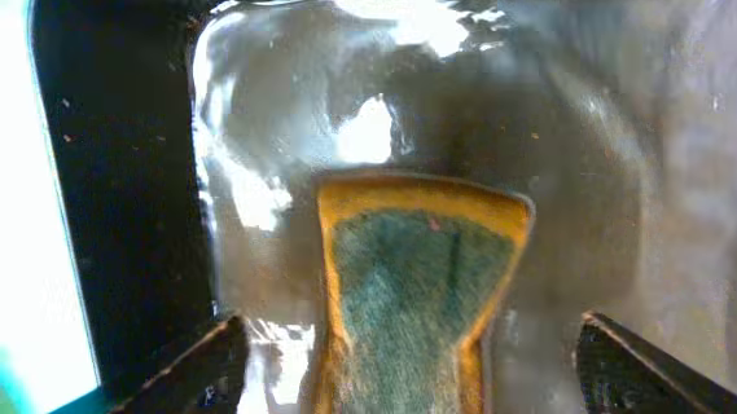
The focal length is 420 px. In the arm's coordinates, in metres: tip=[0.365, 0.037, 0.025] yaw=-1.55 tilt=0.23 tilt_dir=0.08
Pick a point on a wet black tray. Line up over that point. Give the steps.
Wet black tray: pixel (117, 207)
Where the gripper would land: (412, 277)
Gap right in the image ≈ -0.066 m
Gap up in the image ≈ 0.027 m
Image right, in the arm's axes = (cos(yaw), sin(yaw)) = (cos(-1.55), sin(-1.55)) = (0.021, -1.000)
Image up, in the arm's axes = (-sin(yaw), cos(yaw)) = (1.000, 0.021)
Move = gap right * image right + gap up * image up = -0.066 * (0.021, -1.000) + 0.027 * (1.000, 0.021) = (0.026, 0.067) m
Goal = tip + move = (0.365, 0.037) + (0.026, 0.067) = (0.391, 0.104) m
Length of the move = sqrt(0.026^2 + 0.067^2) = 0.072 m
Lined up before moving (within 0.02 m)? 0.072 >= 0.02, so no
